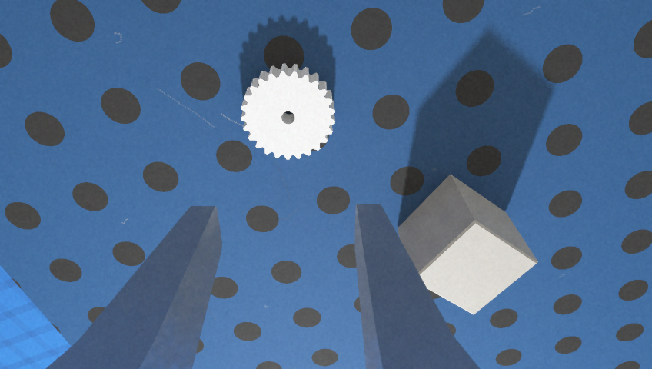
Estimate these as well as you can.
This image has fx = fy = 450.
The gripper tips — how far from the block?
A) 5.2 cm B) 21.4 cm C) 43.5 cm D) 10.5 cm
D)
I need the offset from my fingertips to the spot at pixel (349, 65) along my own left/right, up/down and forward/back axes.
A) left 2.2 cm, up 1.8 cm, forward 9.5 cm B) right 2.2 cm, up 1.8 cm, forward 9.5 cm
B)
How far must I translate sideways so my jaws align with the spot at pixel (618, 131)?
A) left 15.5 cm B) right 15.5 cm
B)
